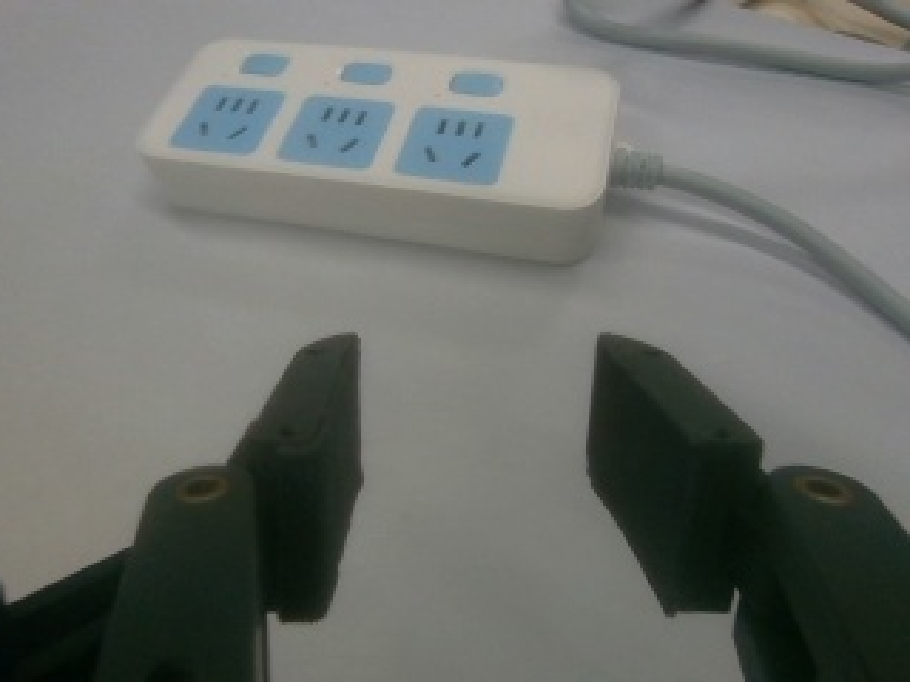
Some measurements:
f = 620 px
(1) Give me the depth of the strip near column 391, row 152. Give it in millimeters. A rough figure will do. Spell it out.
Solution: two hundred seven millimetres
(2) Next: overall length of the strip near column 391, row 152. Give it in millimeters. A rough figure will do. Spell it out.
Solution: one hundred sixty-four millimetres
